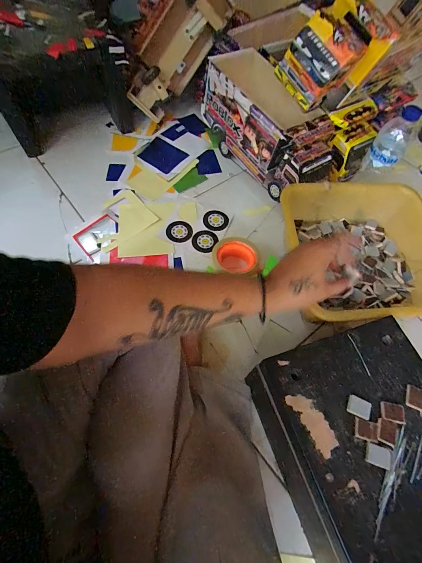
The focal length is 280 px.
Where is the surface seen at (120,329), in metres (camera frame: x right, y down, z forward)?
(-0.081, 0.043, 0.254)

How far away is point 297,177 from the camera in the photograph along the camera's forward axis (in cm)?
57.4

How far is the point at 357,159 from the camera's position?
644 mm

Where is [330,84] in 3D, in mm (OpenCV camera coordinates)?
(217, -357, 516)

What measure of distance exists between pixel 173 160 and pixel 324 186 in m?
0.379

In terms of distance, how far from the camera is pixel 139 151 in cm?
72.0

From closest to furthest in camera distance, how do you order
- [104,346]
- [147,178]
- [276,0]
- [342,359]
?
[104,346], [342,359], [147,178], [276,0]

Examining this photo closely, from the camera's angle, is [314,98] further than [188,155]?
No

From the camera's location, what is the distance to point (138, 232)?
621mm

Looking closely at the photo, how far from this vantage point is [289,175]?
0.608 m

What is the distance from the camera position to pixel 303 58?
50.4 cm

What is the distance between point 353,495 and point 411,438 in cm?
9.8

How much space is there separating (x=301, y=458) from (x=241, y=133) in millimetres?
611

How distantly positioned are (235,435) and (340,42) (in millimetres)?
641

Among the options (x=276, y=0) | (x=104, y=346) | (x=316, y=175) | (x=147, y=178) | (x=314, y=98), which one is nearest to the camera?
(x=104, y=346)

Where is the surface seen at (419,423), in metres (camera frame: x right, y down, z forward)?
(0.249, 0.170, 0.341)

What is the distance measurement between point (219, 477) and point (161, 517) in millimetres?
78

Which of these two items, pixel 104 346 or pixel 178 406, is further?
pixel 178 406

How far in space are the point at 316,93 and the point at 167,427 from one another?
59.7 cm

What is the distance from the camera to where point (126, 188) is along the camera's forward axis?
674mm

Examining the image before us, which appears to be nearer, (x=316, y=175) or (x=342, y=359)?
(x=342, y=359)

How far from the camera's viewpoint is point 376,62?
1.632 feet

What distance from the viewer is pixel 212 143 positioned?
75.9cm
